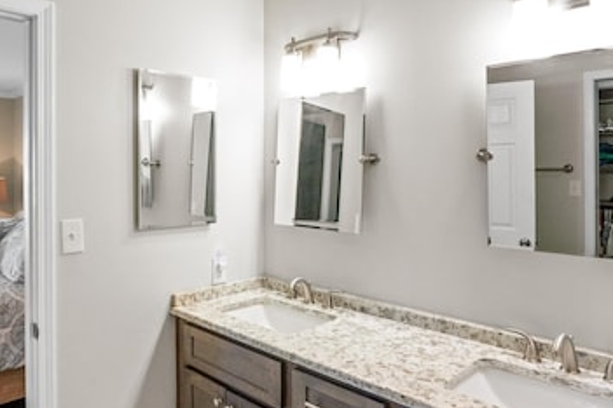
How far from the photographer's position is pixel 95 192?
1.87 metres

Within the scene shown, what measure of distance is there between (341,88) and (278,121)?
359mm

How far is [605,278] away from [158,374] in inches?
66.3

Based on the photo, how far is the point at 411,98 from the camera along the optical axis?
6.70ft

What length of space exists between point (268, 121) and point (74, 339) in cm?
134

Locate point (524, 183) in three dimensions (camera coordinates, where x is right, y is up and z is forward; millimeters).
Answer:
(693, 68, 1766)

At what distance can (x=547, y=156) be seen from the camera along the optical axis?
5.64ft

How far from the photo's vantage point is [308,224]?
7.63 feet

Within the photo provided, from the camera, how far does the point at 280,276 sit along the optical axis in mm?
2538

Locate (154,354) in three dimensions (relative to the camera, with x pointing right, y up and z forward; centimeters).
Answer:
(-66, -65, 214)

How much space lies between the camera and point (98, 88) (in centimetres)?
186

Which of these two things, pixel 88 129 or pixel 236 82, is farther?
pixel 236 82

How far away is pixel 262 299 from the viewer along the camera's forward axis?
238 centimetres

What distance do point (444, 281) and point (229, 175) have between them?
3.44ft

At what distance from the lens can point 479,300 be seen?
1.90 m

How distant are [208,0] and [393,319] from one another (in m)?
1.60

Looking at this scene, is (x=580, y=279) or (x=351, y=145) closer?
(x=580, y=279)

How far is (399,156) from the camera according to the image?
2087 millimetres

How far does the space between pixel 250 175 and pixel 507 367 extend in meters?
1.36

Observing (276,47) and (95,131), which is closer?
(95,131)

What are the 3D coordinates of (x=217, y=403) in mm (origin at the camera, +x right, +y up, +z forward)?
(-360, -784, 1986)
